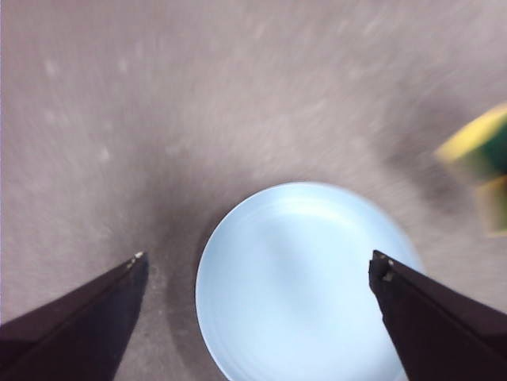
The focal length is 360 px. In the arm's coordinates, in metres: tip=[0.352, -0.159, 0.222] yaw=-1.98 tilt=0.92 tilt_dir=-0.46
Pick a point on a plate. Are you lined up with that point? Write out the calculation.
Plate: pixel (287, 307)
Where the gripper would land if it went straight down: (245, 350)
Gap right in the image ≈ 0.037 m
Gap up in the image ≈ 0.035 m
Image right, in the arm's axes = (cos(yaw), sin(yaw)) = (cos(-1.98), sin(-1.98)) = (-0.398, -0.917)
Image up, in the arm's axes = (-sin(yaw), cos(yaw)) = (0.917, -0.398)
Move = gap right × image right + gap up × image up = 0.037 × (-0.398, -0.917) + 0.035 × (0.917, -0.398) = (0.017, -0.048) m
New position = tip + move = (0.352, -0.159) + (0.017, -0.048) = (0.369, -0.207) m
Length of the move = √(0.017² + (-0.048)²) = 0.051 m
Lined up (within 0.02 m)? 0.051 ≥ 0.02, so no
